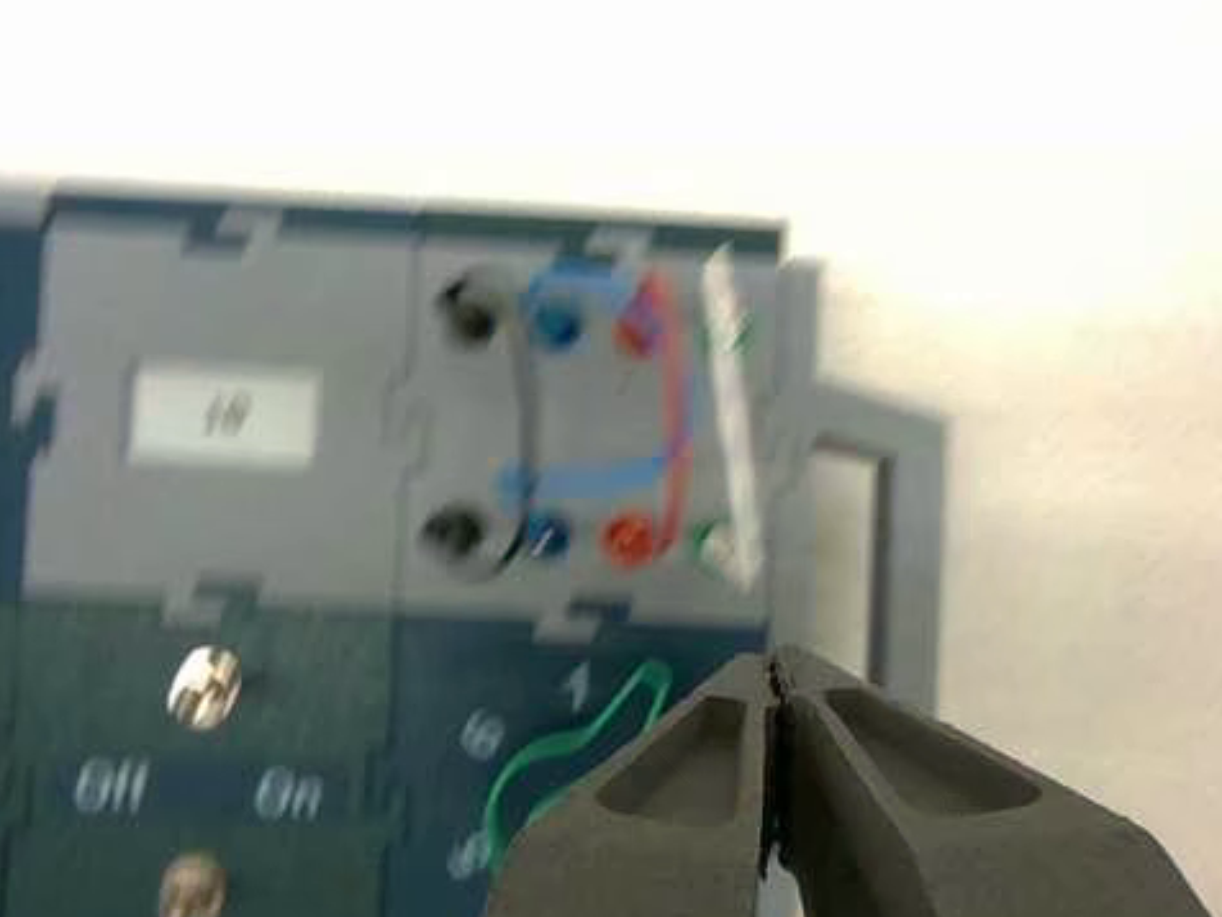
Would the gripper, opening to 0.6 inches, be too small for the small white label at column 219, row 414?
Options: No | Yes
Yes
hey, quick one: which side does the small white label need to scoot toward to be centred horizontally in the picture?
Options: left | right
right
